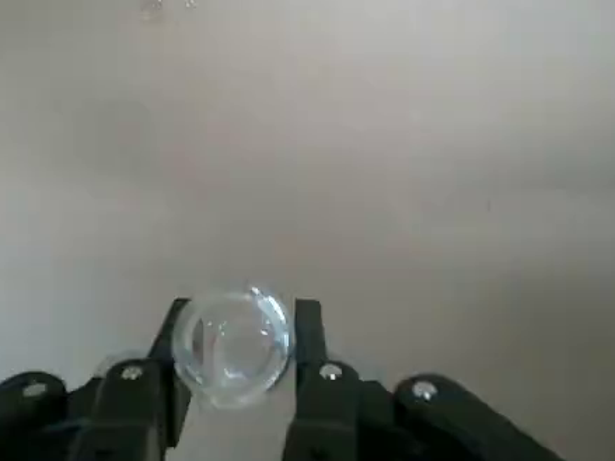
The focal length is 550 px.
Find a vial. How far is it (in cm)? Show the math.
Location: (233, 339)
Edges: (223, 292), (241, 407)
Size in the image = sqrt((241 - 223)^2 + (407 - 292)^2) = 116 px
Physical size: about 2.8 cm
Distance from the camera = focal length * physical size / size in the image = 550 * 2.8 / 116 = 13.3 cm
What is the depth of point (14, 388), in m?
0.101
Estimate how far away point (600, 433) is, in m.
0.283
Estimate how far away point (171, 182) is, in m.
0.307
